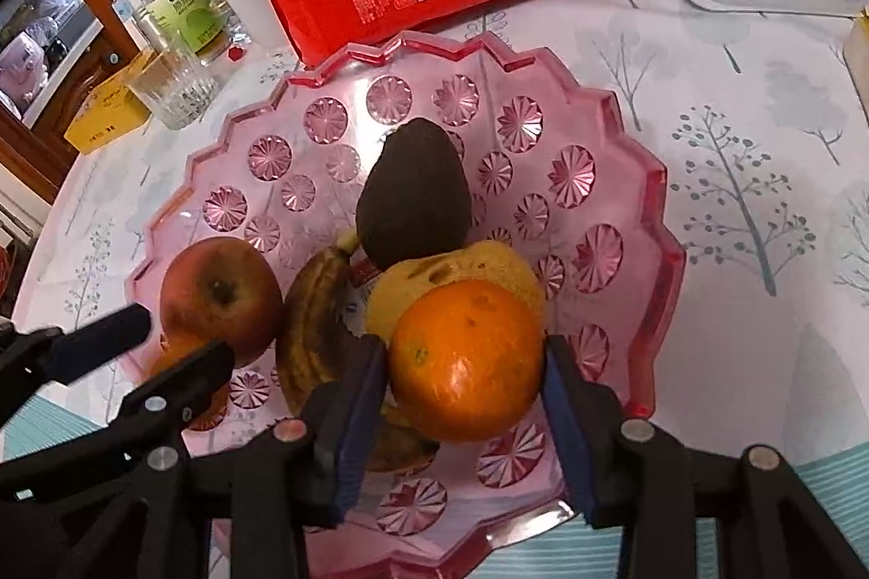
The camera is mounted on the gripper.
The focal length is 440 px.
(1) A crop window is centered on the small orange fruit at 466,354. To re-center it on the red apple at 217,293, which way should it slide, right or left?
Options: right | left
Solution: left
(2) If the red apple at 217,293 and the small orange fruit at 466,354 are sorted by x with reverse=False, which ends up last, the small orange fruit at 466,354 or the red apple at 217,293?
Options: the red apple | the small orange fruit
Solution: the small orange fruit
